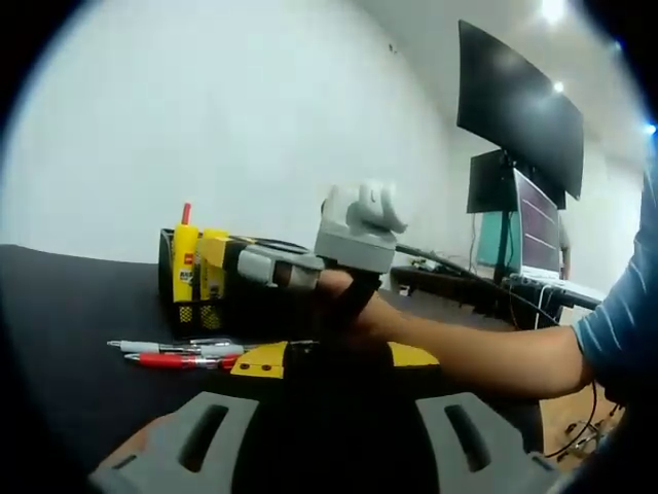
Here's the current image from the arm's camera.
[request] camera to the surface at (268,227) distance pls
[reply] around 0.646m
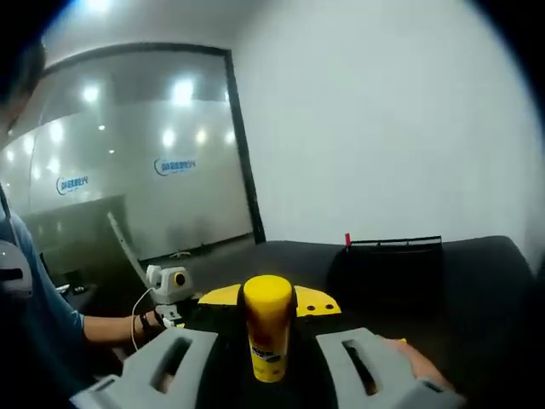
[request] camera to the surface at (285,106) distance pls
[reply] around 0.785m
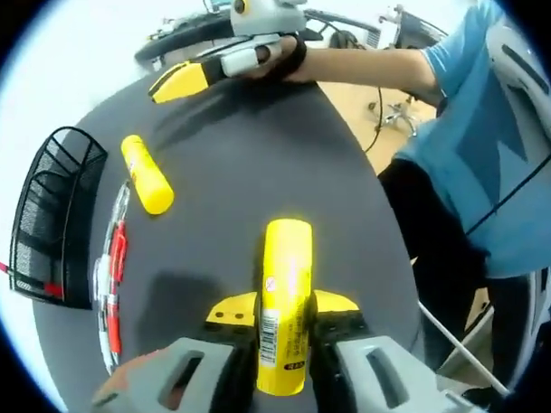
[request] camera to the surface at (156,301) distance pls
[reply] around 0.116m
